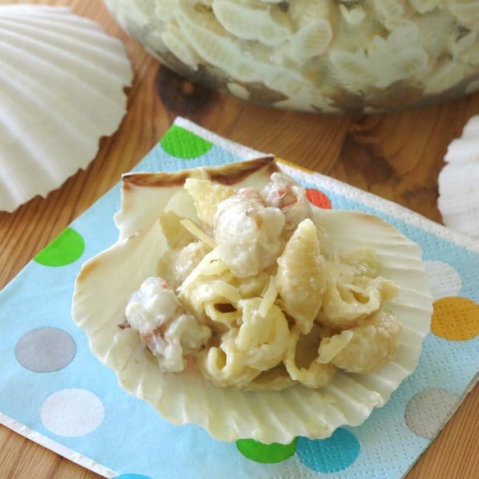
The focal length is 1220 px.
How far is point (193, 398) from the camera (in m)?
0.401
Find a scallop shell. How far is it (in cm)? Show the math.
Pixel: (191, 385)
Edges: (76, 283), (417, 359)
Apparent span = √((417 - 76)² + (359 - 283)²) = 349 px
Real span ≈ 11.8 cm
Depth = focal length × real span / apparent span = 1220 × 11.8 / 349 = 41.2 cm
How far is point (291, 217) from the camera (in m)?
0.411
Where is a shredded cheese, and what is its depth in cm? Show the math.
Pixel: (268, 298)
Edges: (262, 315), (274, 277)
Apparent span = √((274 - 262)² + (315 - 277)²) = 40 px
Real span ≈ 1.3 cm
Depth = focal length × real span / apparent span = 1220 × 1.3 / 40 = 39.6 cm
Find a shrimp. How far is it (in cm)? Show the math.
Pixel: (164, 324)
Edges: (140, 287), (186, 363)
Apparent span = √((186 - 140)² + (363 - 287)²) = 89 px
Real span ≈ 2.9 cm
Depth = focal length × real span / apparent span = 1220 × 2.9 / 89 = 39.8 cm
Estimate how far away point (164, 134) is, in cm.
53.0
